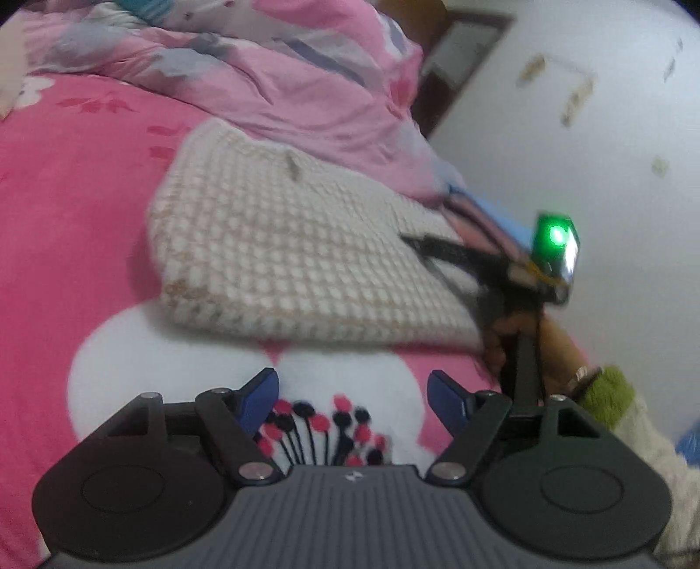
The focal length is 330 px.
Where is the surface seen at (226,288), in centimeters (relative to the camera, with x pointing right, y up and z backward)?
(-5.9, 0.6, -14.7)

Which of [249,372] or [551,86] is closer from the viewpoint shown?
[249,372]

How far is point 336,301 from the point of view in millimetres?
189

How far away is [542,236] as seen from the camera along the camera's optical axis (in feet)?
0.84

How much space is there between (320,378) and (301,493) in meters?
0.12

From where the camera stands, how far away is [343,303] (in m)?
0.19

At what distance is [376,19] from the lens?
64.3 centimetres

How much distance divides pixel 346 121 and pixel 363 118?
0.153ft

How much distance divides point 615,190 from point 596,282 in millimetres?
477

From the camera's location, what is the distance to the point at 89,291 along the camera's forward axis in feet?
0.41

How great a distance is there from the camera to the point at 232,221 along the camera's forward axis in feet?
0.58

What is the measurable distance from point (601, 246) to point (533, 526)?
1.64 metres

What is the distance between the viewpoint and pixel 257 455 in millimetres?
66

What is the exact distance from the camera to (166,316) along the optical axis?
0.15 metres

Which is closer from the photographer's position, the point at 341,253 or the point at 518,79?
the point at 341,253

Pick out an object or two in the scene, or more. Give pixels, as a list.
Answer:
- white wall (613, 131)

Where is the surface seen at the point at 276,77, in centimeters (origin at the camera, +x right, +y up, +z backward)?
(-16.0, 47.4, -56.5)

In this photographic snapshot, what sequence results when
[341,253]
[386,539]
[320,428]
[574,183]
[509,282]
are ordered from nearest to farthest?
[386,539]
[320,428]
[341,253]
[509,282]
[574,183]
